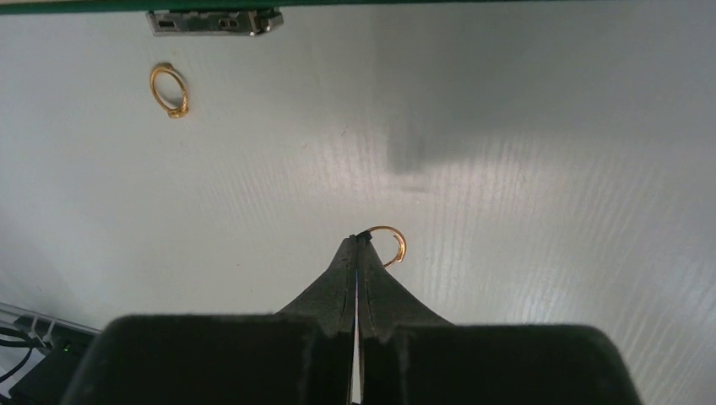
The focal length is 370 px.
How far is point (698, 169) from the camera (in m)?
0.127
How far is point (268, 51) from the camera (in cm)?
15.2
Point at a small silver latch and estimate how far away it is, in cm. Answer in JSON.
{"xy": [252, 23], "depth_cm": 9.1}
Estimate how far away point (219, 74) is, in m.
0.165
